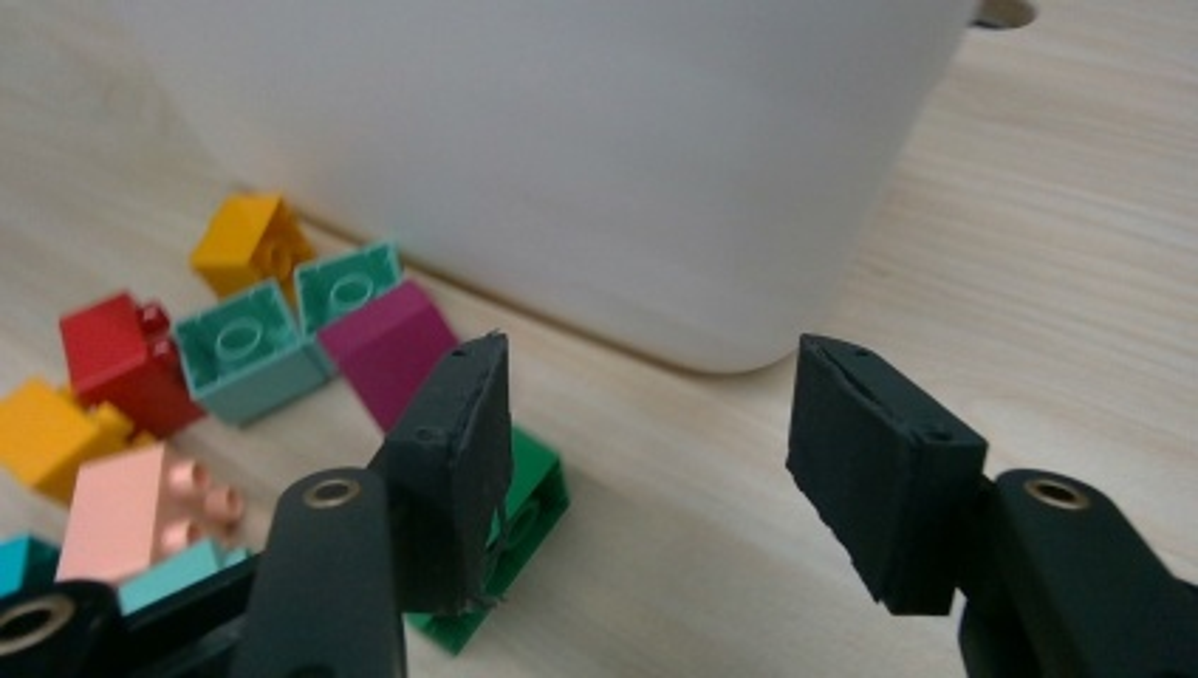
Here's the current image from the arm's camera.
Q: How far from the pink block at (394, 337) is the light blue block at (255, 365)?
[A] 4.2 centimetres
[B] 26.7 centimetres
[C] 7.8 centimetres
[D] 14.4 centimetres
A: A
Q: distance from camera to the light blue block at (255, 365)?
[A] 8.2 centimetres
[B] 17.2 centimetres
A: B
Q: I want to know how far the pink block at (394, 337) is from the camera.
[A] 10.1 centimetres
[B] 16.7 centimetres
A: B
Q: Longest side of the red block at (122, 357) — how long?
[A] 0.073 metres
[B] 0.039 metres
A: B
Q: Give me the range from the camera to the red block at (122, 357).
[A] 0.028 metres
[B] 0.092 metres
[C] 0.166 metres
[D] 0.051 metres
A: C
